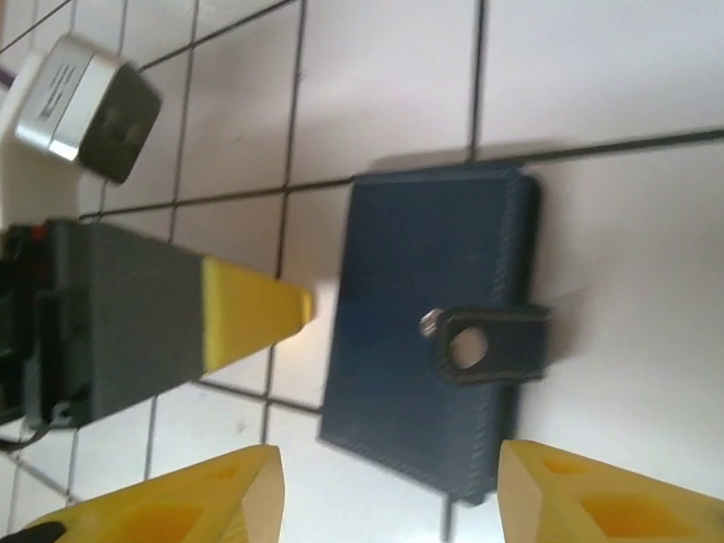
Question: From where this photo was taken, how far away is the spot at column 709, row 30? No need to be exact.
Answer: roughly 14 cm

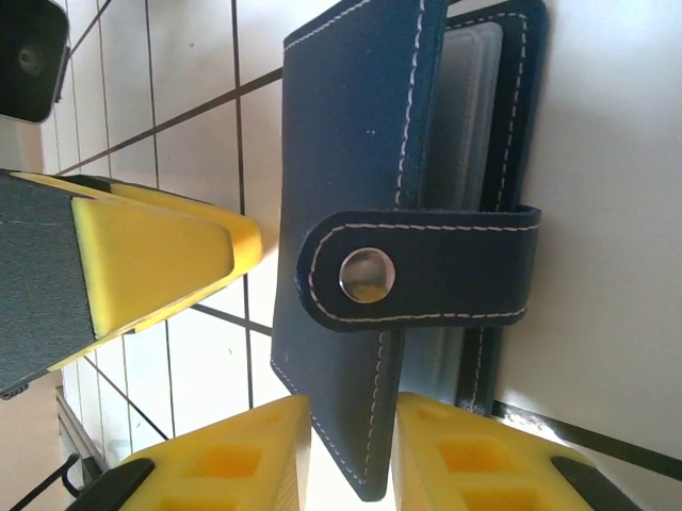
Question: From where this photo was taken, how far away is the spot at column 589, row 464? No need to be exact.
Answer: roughly 6 cm

